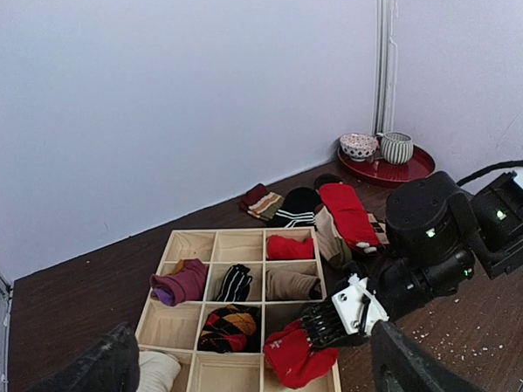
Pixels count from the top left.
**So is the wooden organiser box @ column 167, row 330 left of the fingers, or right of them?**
left

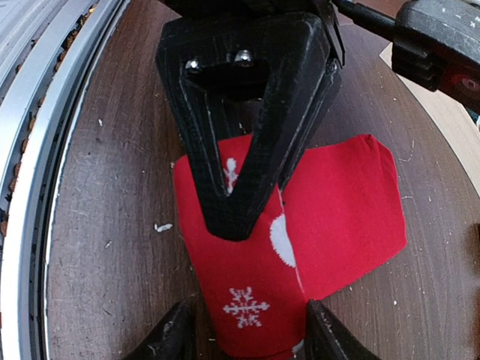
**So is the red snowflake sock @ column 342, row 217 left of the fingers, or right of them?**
right

